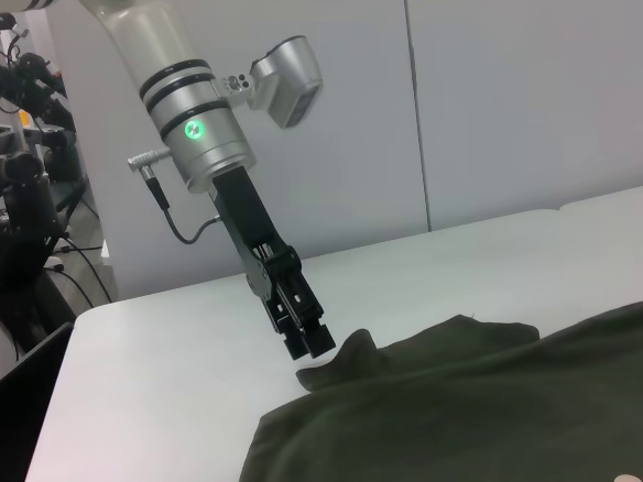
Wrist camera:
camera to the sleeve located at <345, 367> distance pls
516 millimetres

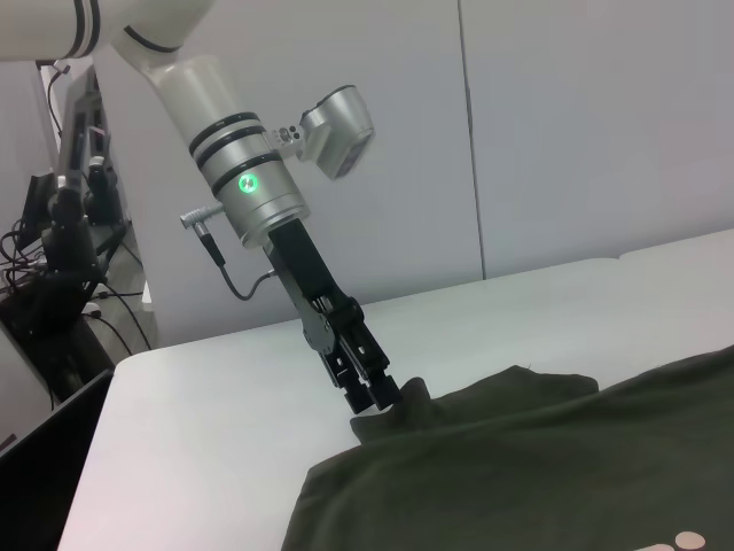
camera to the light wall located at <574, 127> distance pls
847 millimetres

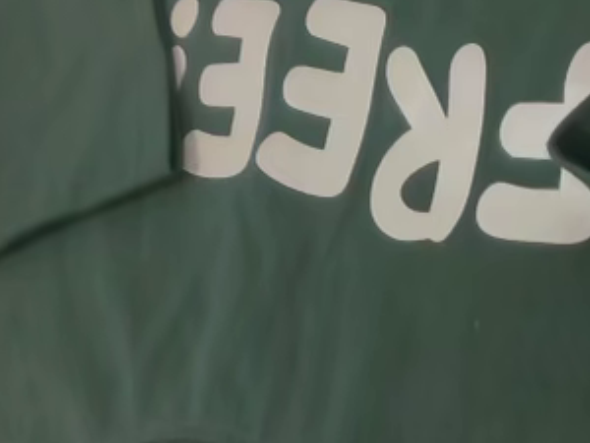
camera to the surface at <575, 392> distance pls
257 millimetres

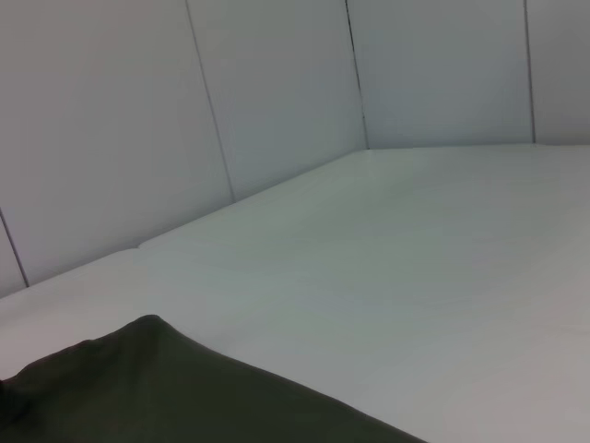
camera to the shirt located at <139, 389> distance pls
457 millimetres

